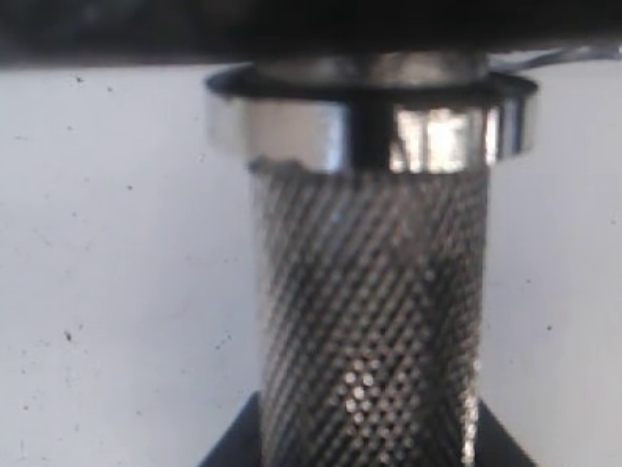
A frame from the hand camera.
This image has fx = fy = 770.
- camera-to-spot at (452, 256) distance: 8.2 centimetres
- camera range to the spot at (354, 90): 7.8 centimetres
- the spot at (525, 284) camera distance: 17.7 centimetres
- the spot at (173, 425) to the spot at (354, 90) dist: 12.0 centimetres
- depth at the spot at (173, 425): 17.6 centimetres
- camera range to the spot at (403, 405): 8.3 centimetres
